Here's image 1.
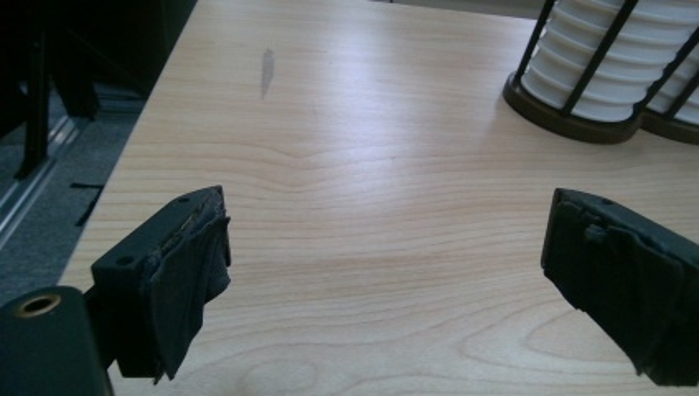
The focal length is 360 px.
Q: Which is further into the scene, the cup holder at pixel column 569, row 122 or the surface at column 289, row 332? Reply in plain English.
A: For the cup holder at pixel column 569, row 122 versus the surface at column 289, row 332, the deeper object is the cup holder at pixel column 569, row 122.
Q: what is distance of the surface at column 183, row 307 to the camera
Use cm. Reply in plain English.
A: The camera sees the surface at column 183, row 307 at a depth of 7.3 cm.
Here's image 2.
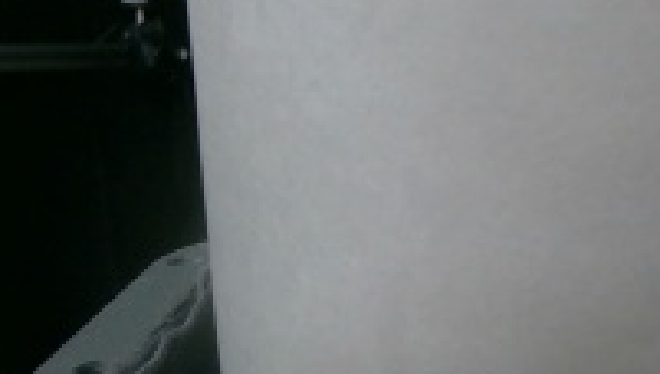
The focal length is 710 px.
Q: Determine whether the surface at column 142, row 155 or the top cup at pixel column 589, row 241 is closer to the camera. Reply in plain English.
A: In this photo, of the surface at column 142, row 155 and the top cup at pixel column 589, row 241, the one closer to the camera is the top cup at pixel column 589, row 241.
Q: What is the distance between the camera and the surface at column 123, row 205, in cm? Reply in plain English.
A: Relative to the camera, the surface at column 123, row 205 sits at a depth of 138.9 cm.
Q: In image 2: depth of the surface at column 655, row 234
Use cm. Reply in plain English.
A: The camera's distance to the surface at column 655, row 234 comes out to 4.6 cm.
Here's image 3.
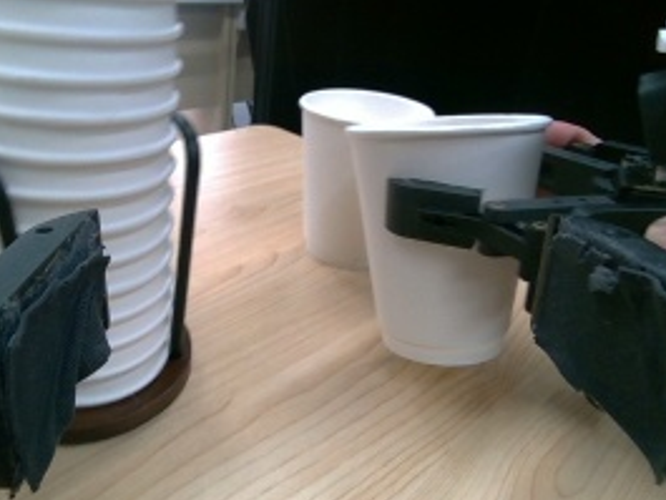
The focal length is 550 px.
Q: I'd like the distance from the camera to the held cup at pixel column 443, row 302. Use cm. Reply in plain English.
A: The held cup at pixel column 443, row 302 has a depth from the camera of 25.3 cm.
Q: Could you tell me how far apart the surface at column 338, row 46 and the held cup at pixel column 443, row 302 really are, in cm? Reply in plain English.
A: The surface at column 338, row 46 and the held cup at pixel column 443, row 302 sit about 127.9 cm from each other.
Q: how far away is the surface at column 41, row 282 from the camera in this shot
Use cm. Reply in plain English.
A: The image puts the surface at column 41, row 282 at a depth of 7.4 cm.
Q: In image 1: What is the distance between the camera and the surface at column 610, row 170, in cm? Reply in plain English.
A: The image puts the surface at column 610, row 170 at a depth of 24.3 cm.
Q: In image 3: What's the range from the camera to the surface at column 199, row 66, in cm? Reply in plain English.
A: The distance between the lens and the surface at column 199, row 66 is 183.3 cm.
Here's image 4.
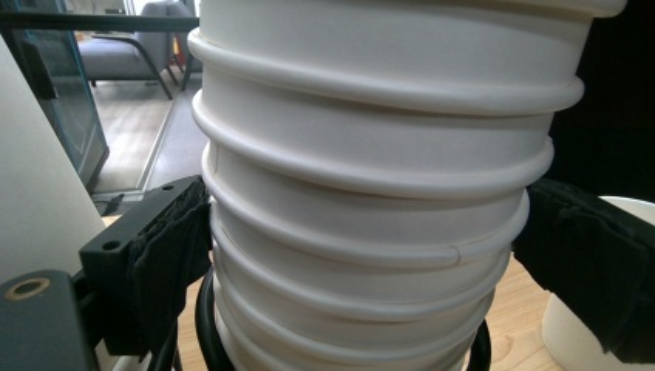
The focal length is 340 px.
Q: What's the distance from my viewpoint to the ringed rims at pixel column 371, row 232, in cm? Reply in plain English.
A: The depth of the ringed rims at pixel column 371, row 232 is 5.4 cm.
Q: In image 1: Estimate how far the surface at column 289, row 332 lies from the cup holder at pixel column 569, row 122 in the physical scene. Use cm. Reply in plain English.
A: The distance separating the cup holder at pixel column 569, row 122 and the surface at column 289, row 332 is roughly 25.1 cm.
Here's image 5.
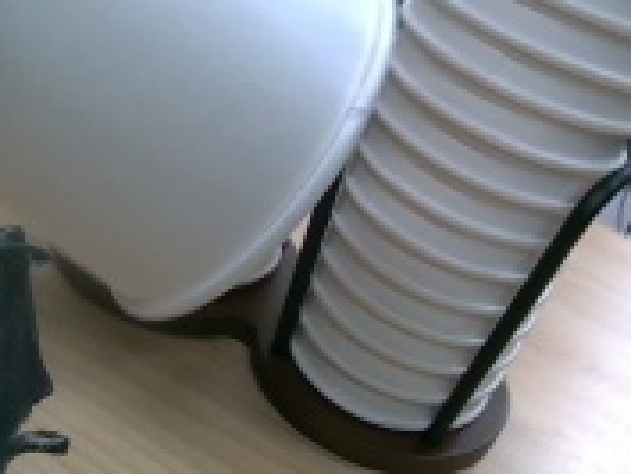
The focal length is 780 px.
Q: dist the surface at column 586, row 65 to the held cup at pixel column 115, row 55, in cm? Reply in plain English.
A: Between the surface at column 586, row 65 and the held cup at pixel column 115, row 55, the distance is 13.8 cm.
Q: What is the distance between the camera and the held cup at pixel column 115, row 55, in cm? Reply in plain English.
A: The held cup at pixel column 115, row 55 is at a depth of 11.5 cm.
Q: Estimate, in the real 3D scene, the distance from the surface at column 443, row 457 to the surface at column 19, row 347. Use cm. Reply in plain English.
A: The surface at column 443, row 457 and the surface at column 19, row 347 sit about 21.7 cm from each other.
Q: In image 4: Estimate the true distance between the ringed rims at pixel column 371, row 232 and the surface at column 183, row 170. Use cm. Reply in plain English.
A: The distance from the ringed rims at pixel column 371, row 232 to the surface at column 183, row 170 is 193.1 cm.
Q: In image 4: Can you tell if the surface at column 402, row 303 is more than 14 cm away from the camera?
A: No.
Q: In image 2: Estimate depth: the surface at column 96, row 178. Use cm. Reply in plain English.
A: As far as I can tell, the surface at column 96, row 178 is 134.6 cm from the camera.
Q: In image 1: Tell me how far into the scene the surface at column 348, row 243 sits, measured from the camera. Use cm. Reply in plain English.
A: Measured from the camera, the surface at column 348, row 243 is 16.2 cm away.
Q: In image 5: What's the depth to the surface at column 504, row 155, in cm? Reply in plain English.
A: The surface at column 504, row 155 is at a depth of 22.3 cm.
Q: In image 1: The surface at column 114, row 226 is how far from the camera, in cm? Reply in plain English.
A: The surface at column 114, row 226 lies at roughly 15.1 cm from the camera.
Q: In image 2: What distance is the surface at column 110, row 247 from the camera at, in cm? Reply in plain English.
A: From the lens, the surface at column 110, row 247 is about 139.2 cm away.
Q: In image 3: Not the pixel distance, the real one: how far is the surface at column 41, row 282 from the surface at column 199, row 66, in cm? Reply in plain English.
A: From the surface at column 41, row 282 to the surface at column 199, row 66 it is 192.0 cm.
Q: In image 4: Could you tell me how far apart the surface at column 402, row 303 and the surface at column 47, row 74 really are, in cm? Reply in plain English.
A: In the real scene, the surface at column 402, row 303 and the surface at column 47, row 74 are separated by 147.0 cm, point to point.
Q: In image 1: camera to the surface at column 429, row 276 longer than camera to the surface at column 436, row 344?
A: Yes.
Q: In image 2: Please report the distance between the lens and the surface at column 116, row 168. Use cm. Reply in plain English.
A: The camera sees the surface at column 116, row 168 at a depth of 137.1 cm.
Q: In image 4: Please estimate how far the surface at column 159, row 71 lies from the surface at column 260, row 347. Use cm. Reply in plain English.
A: Going straight from the surface at column 159, row 71 to the surface at column 260, row 347 covers 336.4 cm.
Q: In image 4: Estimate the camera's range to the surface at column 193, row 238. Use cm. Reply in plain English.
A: As far as I can tell, the surface at column 193, row 238 is 8.4 cm from the camera.
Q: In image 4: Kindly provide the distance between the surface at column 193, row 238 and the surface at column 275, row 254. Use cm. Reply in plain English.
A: From the surface at column 193, row 238 to the surface at column 275, row 254 it is 3.3 cm.
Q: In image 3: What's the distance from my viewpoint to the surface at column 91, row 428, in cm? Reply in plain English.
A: The estimated depth of the surface at column 91, row 428 from the camera is 22.5 cm.
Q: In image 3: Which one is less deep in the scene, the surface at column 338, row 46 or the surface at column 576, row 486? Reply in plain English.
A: Comparing the surface at column 338, row 46 and the surface at column 576, row 486, the smaller distance from the camera belongs to the surface at column 576, row 486.
